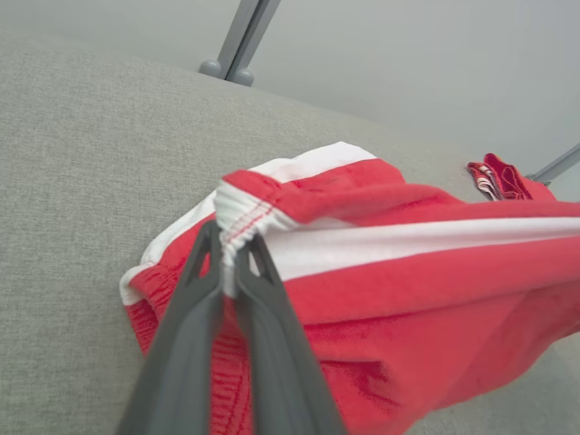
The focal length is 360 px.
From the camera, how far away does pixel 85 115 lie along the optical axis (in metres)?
0.245

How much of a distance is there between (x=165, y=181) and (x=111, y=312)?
101 millimetres

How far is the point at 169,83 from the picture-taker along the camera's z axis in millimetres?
324

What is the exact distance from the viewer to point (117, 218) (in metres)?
0.206

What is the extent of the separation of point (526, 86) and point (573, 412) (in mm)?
809

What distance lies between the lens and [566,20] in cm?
77.0

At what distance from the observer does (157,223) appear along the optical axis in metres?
0.218

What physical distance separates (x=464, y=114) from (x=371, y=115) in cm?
24.9

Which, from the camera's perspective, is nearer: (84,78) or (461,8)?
(84,78)

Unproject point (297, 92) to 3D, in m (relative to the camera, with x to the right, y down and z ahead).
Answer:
(0.016, -0.269, 0.762)

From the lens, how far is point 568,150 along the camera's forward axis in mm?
1108

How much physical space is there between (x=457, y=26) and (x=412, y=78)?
12.4cm

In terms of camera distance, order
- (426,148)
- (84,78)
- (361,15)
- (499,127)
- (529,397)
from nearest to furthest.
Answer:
(84,78) < (529,397) < (426,148) < (361,15) < (499,127)

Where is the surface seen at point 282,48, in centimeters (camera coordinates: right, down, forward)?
(-1.4, -32.6, 67.4)

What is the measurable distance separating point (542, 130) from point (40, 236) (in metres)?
1.204

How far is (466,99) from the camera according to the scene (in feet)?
2.929

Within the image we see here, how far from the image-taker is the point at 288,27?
2.112 feet

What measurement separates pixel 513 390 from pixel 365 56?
0.632 metres

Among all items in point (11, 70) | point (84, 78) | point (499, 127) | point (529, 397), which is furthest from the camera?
point (499, 127)

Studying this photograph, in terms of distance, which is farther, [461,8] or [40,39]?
[461,8]

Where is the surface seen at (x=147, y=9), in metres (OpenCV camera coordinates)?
(-0.233, -0.345, 0.544)

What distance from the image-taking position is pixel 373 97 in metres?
0.822

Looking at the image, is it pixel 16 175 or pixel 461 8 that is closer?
pixel 16 175
